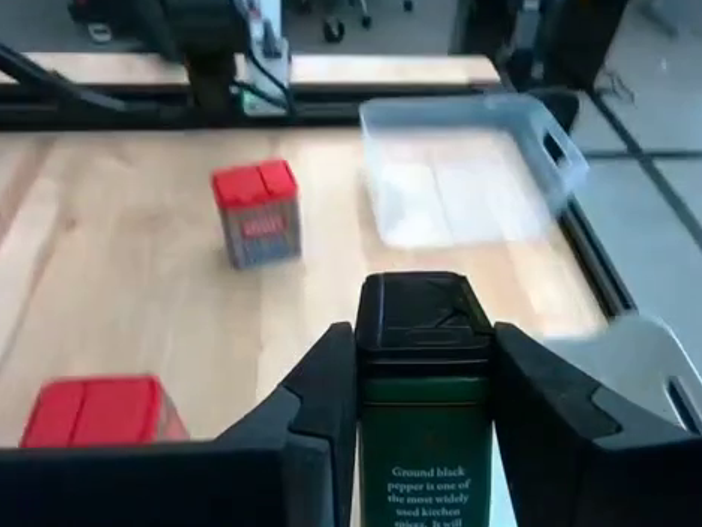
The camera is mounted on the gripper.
[request] Give me the depth of the dark green black pepper tin at pixel (418,385). [inches] Round it. Reply in plain English.
[reply] Looking through the camera, the dark green black pepper tin at pixel (418,385) is about 4 inches away.
[request] how far away is point (632,256) from the camera in this shot
[inches] Round it. Reply in plain English.
[reply] Point (632,256) has a depth from the camera of 65 inches.
[request] Of the two, point (42,433) and point (282,132), which one is farther back? Reply in plain English.
[reply] Between point (42,433) and point (282,132), the greater distance from the camera belongs to point (282,132).
[request] How much farther from the viewer is point (594,315) than point (505,425)? [inches] Round it. Reply in plain English.
[reply] Depth-wise, point (594,315) exceeds point (505,425) by 13 inches.
[request] Which lies at a shorter distance from the camera: point (148,141) or point (690,153)? Reply in plain English.
[reply] Comparing point (148,141) and point (690,153), the smaller distance from the camera belongs to point (148,141).
[request] Between the dark green black pepper tin at pixel (418,385) and point (282,132), what's the distance? [inches] Round it. Reply in plain English.
[reply] The direct distance between the dark green black pepper tin at pixel (418,385) and point (282,132) works out to 21 inches.
